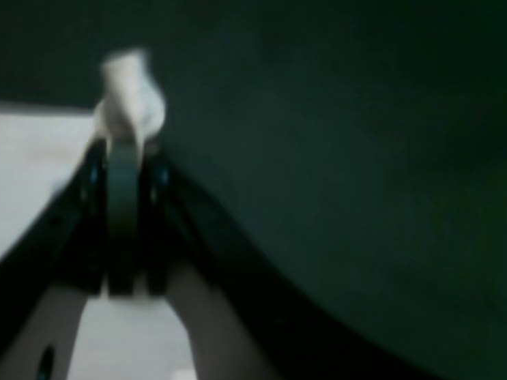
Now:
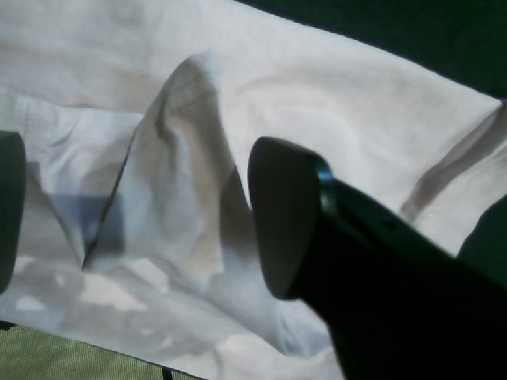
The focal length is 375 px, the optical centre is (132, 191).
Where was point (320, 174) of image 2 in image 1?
on the gripper
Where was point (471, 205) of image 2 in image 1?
out of view
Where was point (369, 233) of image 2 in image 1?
on the gripper
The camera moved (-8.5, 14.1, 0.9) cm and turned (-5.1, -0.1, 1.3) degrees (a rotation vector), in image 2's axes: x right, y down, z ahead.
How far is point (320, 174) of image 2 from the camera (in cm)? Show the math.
Match in image 1: it moves with the camera, so can't triangulate
Depth by eye ≈ 7.1 cm
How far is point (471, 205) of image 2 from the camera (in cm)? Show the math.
Match in image 1: out of view, so can't triangulate
Depth by eye ≈ 19.4 cm
